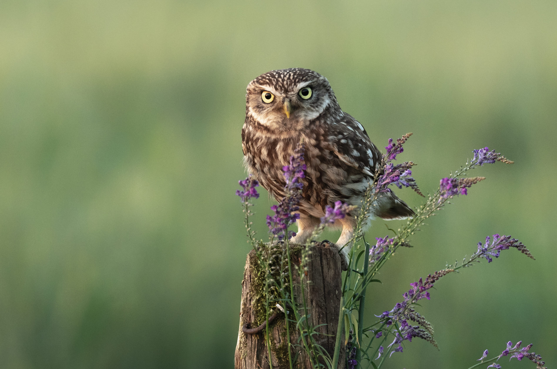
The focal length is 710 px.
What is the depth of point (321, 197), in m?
0.812
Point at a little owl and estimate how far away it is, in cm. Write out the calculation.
Position in the image: (323, 145)
Edge pixels: (257, 78), (370, 218)
Apparent size = √((370 - 257)² + (218 - 78)²) = 180 px
True size ≈ 20.6 cm
Depth = focal length × true size / apparent size = 710 × 20.6 / 180 = 81.3 cm
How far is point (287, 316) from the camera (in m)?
0.635
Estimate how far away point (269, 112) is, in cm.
80.0
